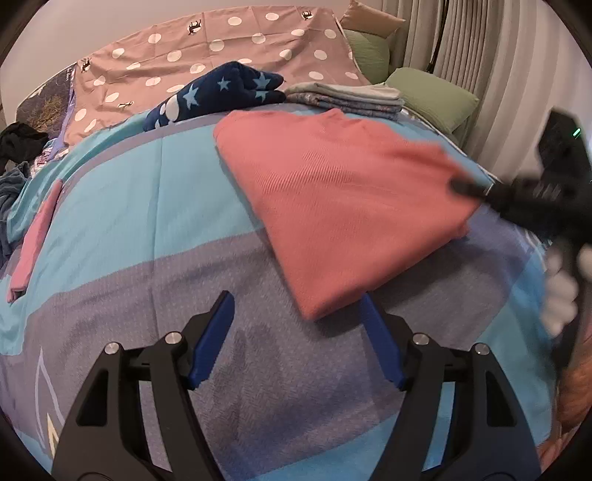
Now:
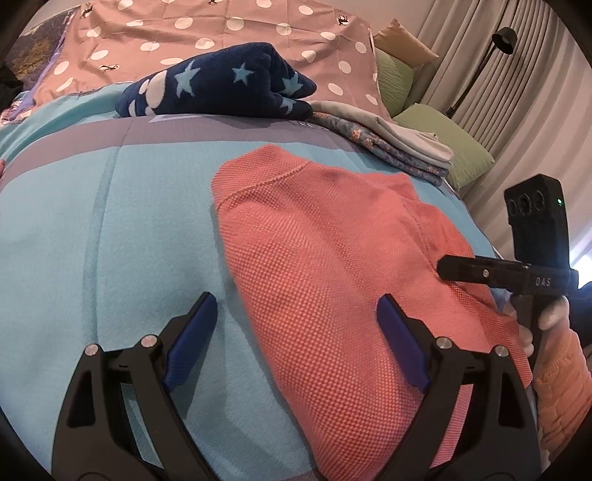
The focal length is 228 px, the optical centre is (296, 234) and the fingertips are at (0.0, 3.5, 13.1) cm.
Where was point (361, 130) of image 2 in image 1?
[310, 95]
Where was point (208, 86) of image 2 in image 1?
[206, 97]
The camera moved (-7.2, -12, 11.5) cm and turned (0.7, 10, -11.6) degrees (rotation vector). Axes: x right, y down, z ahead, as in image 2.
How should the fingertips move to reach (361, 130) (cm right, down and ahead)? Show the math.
In image 1: (310, 95)
Lens distortion: large, but it has little effect on this depth
Without the rotation = (310, 95) rotated by (-0.7, -10, 11.6) degrees = (298, 101)
Shift in x = 298 - 361 = -63 px
Pixels from centre = 298 - 296 = 2 px
Depth = (focal length · move right - pixels from centre · move ahead) / shift = (228 · (-7.2) - 2 · 11.5) / (-63) = (-1641.6 - 23) / (-63) = -1664.6 / (-63) = 26.4 cm
Right of the camera ≈ 8.3 cm
Down from the camera ≈ -13.4 cm
From the fingertips = (right, down, depth) - fingertips = (8.3, -13.4, 26.4) - (0.0, 3.5, 13.1) = (8.3, -16.9, 13.3) cm
Between the fingers? no
